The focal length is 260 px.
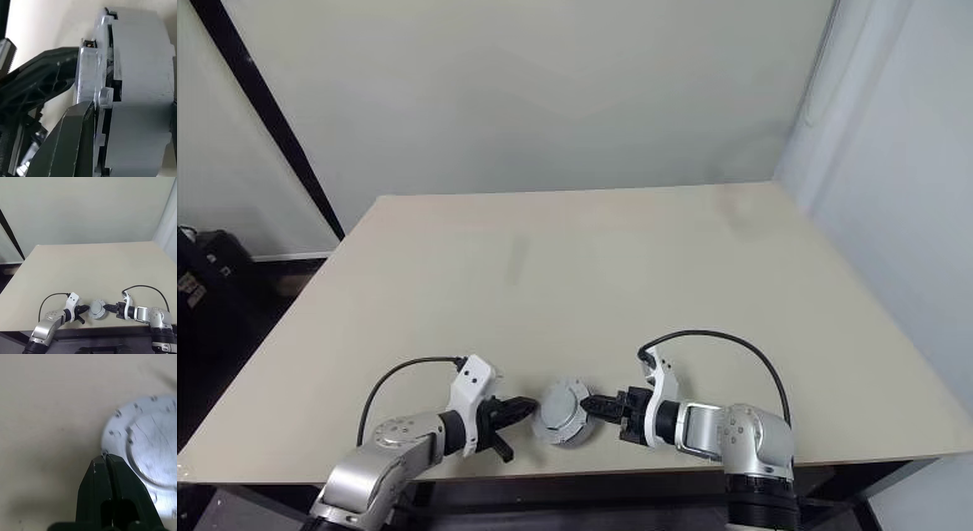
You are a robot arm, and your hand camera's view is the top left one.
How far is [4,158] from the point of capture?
0.179m

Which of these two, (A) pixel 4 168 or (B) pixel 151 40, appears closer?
(B) pixel 151 40

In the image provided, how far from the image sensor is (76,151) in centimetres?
6.7

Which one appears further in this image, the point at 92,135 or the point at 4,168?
the point at 4,168

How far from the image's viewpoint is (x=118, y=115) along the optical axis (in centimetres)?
9.1

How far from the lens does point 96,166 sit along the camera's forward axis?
4.12 inches

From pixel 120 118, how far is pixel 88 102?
13mm

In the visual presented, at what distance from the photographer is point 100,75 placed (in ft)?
0.313

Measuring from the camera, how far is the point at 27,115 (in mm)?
197

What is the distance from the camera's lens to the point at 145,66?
0.300ft

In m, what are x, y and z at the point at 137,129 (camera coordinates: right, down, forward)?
(0.018, 0.015, 0.094)

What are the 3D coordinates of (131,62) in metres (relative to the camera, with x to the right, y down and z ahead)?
(0.015, -0.009, 0.092)

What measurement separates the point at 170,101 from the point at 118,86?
0.019 m

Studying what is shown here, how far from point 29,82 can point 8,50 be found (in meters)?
0.069

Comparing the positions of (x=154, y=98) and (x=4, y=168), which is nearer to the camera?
(x=154, y=98)

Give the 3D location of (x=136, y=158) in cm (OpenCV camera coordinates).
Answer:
(1.9, 2.8, 10.1)

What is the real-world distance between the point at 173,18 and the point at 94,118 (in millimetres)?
73

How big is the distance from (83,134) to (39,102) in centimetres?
12.0

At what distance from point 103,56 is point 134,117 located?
1.00 inches

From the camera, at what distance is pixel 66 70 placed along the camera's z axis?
0.175 metres

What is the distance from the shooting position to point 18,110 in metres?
0.190
